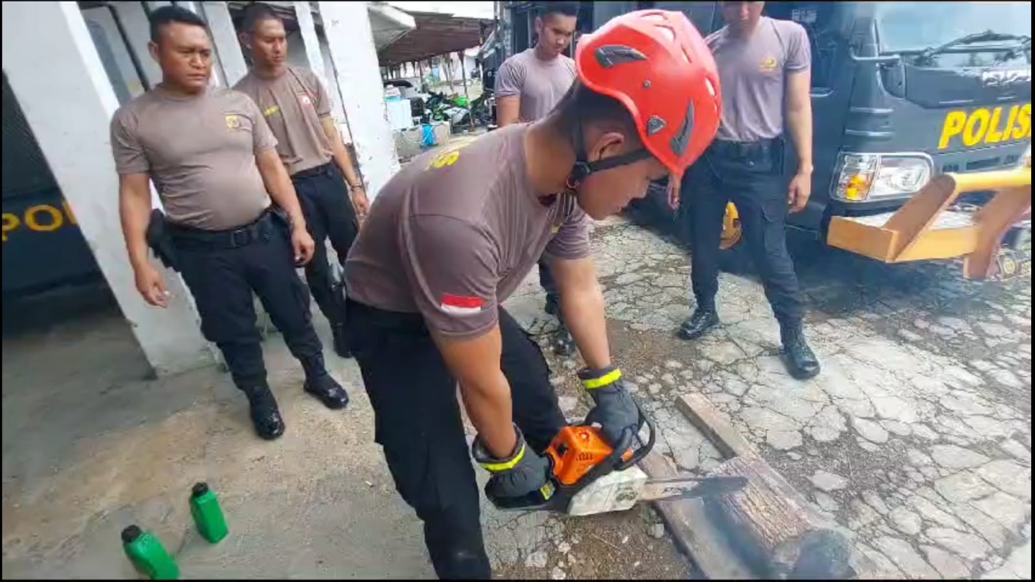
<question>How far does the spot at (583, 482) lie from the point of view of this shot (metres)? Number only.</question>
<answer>1.313</answer>
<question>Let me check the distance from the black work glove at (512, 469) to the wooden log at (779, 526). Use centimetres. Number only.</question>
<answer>52.9</answer>
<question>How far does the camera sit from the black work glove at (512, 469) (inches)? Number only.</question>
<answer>50.6</answer>
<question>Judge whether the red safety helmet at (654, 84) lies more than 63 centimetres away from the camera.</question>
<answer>Yep.</answer>
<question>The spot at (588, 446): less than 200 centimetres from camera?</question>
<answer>Yep.</answer>
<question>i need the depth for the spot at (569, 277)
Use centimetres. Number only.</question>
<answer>152.9</answer>
